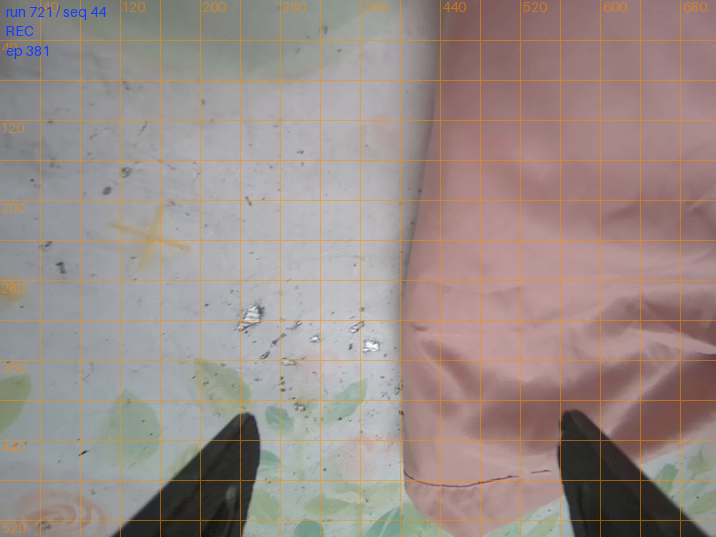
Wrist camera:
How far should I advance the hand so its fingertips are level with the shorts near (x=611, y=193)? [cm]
8.9cm

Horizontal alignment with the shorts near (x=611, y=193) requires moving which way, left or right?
right

